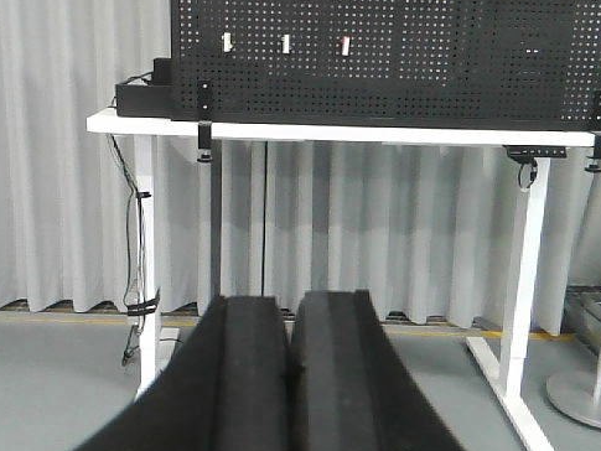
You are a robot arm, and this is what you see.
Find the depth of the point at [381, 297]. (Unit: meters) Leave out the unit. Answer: 2.212
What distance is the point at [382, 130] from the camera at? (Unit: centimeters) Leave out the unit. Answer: 132.2
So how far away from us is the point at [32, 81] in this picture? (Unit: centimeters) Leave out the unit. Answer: 201.5
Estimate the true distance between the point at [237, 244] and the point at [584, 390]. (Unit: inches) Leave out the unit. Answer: 46.2
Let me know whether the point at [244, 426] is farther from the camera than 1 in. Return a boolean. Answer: true
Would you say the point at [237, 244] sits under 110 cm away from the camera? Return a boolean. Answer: false
